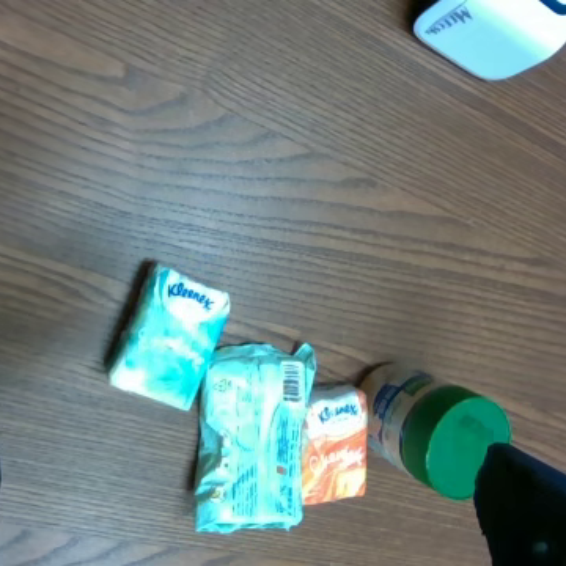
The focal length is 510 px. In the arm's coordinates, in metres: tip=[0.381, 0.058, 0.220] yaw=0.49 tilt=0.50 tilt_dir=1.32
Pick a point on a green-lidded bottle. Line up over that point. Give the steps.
Green-lidded bottle: pixel (437, 425)
Where the gripper would land: (100, 304)
Offset right in the picture ≈ 0.183 m
Offset up in the picture ≈ -0.068 m
Picture right, in the arm's axes = (cos(yaw), sin(yaw)) = (cos(0.49), sin(0.49)) = (0.882, 0.471)
Picture up, in the arm's axes = (-sin(yaw), cos(yaw)) = (-0.471, 0.882)
Move = offset right × picture right + offset up × picture up = 0.183 × (0.882, 0.471) + (-0.068) × (-0.471, 0.882) = (0.193, 0.026) m
New position = tip + move = (0.381, 0.058) + (0.193, 0.026) = (0.574, 0.084) m
Distance to move = √(0.193² + 0.026²) = 0.195 m
Lined up before the move (within 0.02 m)? 0.195 ≥ 0.02, so no
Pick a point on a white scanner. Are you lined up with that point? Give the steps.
White scanner: pixel (497, 36)
Where the gripper would land: (100, 304)
Offset right in the picture ≈ 0.250 m
Offset up in the picture ≈ 0.174 m
Picture right, in the arm's axes = (cos(yaw), sin(yaw)) = (cos(0.49), sin(0.49)) = (0.882, 0.471)
Picture up, in the arm's axes = (-sin(yaw), cos(yaw)) = (-0.471, 0.882)
Move = offset right × picture right + offset up × picture up = 0.250 × (0.882, 0.471) + 0.174 × (-0.471, 0.882) = (0.139, 0.271) m
New position = tip + move = (0.381, 0.058) + (0.139, 0.271) = (0.520, 0.329) m
Distance to move = √(0.139² + 0.271²) = 0.305 m
Lined up (within 0.02 m)? 0.305 ≥ 0.02, so no
